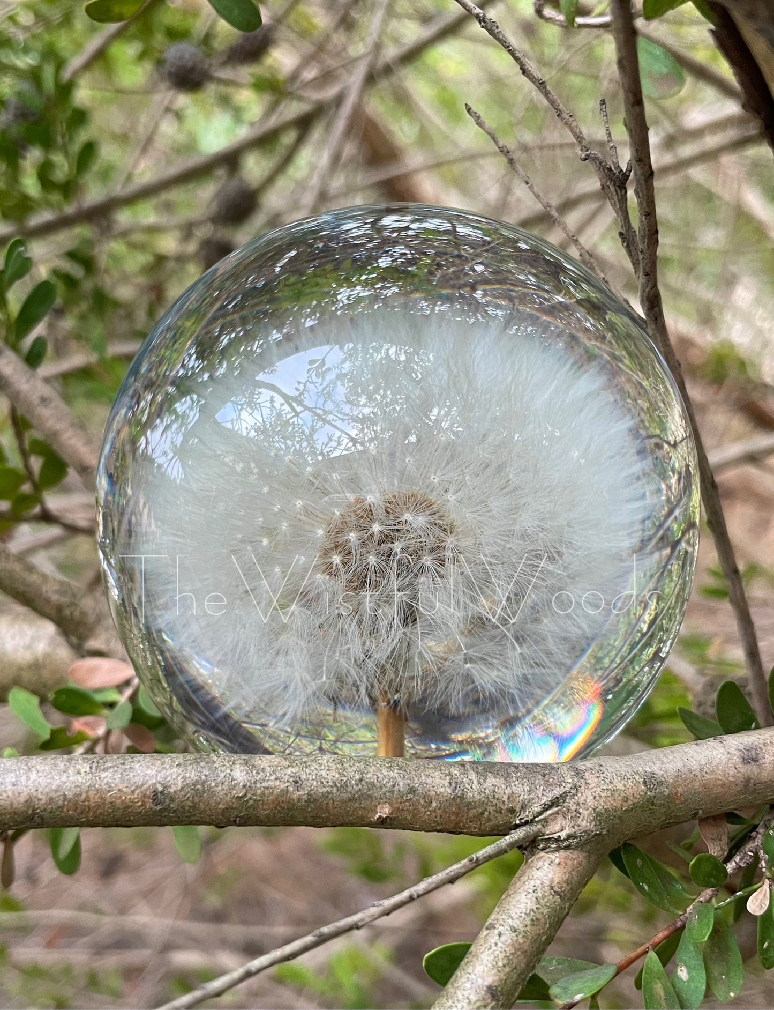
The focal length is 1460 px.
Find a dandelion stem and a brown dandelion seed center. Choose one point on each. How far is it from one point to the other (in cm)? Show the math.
Dandelion stem: pixel (390, 727), depth ~ 17.3 cm
Brown dandelion seed center: pixel (387, 540), depth ~ 16.6 cm
Difference in the image plane ~ 2.2 cm
Depth difference = 17.3 - 16.6 = 0.7 cm
Total distance = sqrt(difference in the image plane**2 + depth difference**2) = sqrt(2.2**2 + 0.7**2) = 2.3 cm
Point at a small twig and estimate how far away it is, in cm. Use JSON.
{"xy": [536, 194], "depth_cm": 18.7}
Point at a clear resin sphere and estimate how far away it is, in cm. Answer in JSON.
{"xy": [397, 496], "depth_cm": 16.6}
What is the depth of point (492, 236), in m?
0.18
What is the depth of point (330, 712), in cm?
17.6
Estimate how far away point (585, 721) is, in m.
0.18
